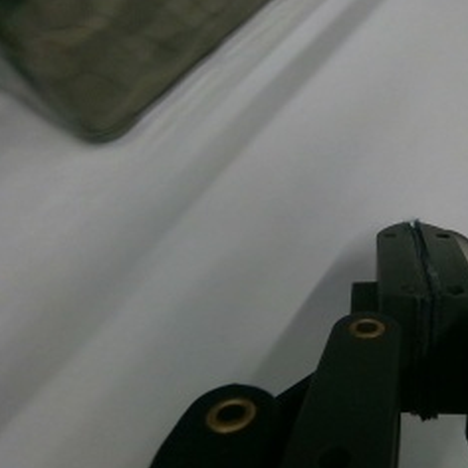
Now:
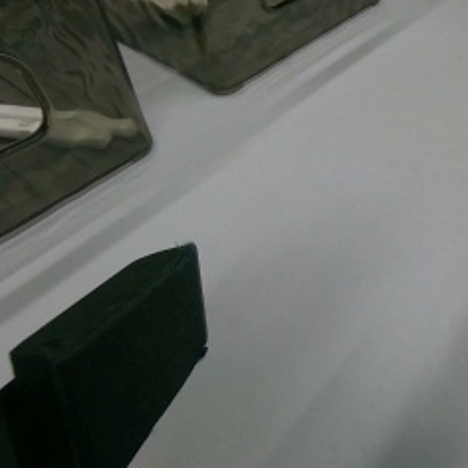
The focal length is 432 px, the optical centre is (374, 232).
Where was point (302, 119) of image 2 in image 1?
[251, 185]
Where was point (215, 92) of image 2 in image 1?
[89, 136]
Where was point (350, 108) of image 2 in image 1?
[333, 150]
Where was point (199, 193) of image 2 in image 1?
[66, 386]
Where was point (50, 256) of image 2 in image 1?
out of view
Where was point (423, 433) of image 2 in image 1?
out of view
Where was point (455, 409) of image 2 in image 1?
out of view
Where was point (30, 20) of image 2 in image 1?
out of view
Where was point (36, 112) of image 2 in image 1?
out of view
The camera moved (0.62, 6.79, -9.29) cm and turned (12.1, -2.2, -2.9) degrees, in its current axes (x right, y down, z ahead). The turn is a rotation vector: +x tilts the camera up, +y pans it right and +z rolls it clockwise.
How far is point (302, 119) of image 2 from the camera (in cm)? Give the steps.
Match in image 1: (251, 185)
Lens distortion: small
Corrected for the turn = (251, 185) rotated by (-12.1, 2.2, 2.9) degrees = (269, 271)
Parallax in y = 271 − 119 = 152 px
Pixels from centre = 271 − 232 = 39 px
Depth = (focal length × move down − pixels from centre × move ahead) ÷ parallax = (432 × 6.79 − 39 × (-9.29)) ÷ 152 = (2933.28 − (-362.31)) ÷ 152 = 3295.59 ÷ 152 = 21.7 cm
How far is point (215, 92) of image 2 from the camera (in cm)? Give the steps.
Match in image 1: (89, 136)
Lens distortion: small
Corrected for the turn = (89, 136) rotated by (-12.1, 2.2, 2.9) degrees = (122, 217)
Parallax in y = 217 − 92 = 125 px
Pixels from centre = 217 − 232 = -15 px
Depth = (focal length × move down − pixels from centre × move ahead) ÷ parallax = (432 × 6.79 − (-15) × (-9.29)) ÷ 125 = (2933.28 − 139.35) ÷ 125 = 2793.93 ÷ 125 = 22.4 cm
